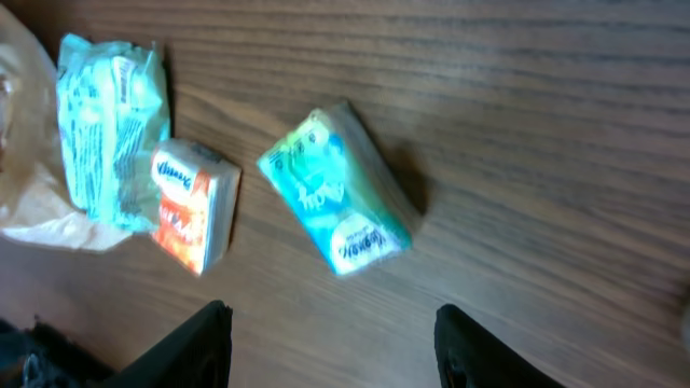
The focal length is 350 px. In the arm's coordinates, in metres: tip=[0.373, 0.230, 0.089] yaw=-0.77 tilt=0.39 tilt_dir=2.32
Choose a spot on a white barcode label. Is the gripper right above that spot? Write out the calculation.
White barcode label: pixel (123, 65)
Going straight down, the gripper lands at: (404, 211)
Error right in the image ≈ -0.170 m
Error up in the image ≈ 0.056 m
Image right, in the arm's axes = (cos(yaw), sin(yaw)) = (cos(-0.77), sin(-0.77)) = (0.718, -0.696)
Image up, in the arm's axes = (-sin(yaw), cos(yaw)) = (0.696, 0.718)
Move = error right × image right + error up × image up = -0.170 × (0.718, -0.696) + 0.056 × (0.696, 0.718) = (-0.083, 0.159) m
Goal = tip + move = (0.373, 0.230) + (-0.083, 0.159) = (0.290, 0.389) m
Length of the move = √((-0.083)² + 0.159²) = 0.179 m
Lined up (within 0.02 m)? 0.179 ≥ 0.02, so no
